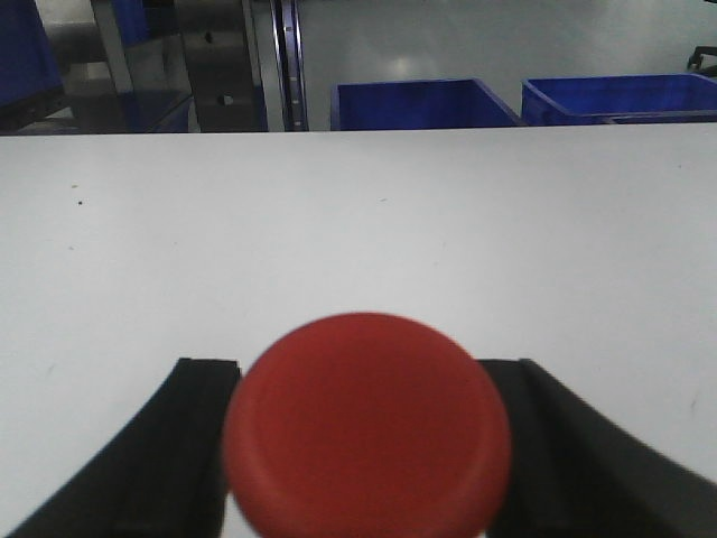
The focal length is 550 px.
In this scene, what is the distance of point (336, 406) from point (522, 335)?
11.6cm

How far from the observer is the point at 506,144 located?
29.8 centimetres

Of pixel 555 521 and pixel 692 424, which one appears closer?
pixel 555 521

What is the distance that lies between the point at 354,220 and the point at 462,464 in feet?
0.567

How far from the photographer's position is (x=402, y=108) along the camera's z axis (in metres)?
1.193

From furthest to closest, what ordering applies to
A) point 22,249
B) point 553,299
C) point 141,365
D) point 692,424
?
1. point 22,249
2. point 553,299
3. point 141,365
4. point 692,424

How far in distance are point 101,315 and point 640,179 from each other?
239mm

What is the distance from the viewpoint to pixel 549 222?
23.7 cm

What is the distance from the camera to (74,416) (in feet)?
0.523

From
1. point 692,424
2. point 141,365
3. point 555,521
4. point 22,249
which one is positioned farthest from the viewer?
point 22,249

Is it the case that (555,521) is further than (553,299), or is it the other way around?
(553,299)

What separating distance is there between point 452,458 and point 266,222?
0.179 m

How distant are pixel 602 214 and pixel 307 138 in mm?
157

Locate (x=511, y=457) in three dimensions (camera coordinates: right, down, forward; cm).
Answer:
(2.3, 3.1, 8.3)

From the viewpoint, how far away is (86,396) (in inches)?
6.51

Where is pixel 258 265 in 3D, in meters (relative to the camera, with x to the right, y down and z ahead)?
(-0.039, 0.005, 0.217)

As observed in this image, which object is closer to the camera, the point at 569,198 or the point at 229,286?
the point at 229,286

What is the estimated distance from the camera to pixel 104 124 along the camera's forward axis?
0.423 metres

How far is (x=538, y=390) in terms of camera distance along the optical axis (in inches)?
3.76

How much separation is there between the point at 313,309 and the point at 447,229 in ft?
0.241

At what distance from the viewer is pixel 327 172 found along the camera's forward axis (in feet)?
0.907

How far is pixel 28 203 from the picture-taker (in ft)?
0.847

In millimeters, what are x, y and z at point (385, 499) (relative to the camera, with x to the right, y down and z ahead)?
(4, 31, 70)
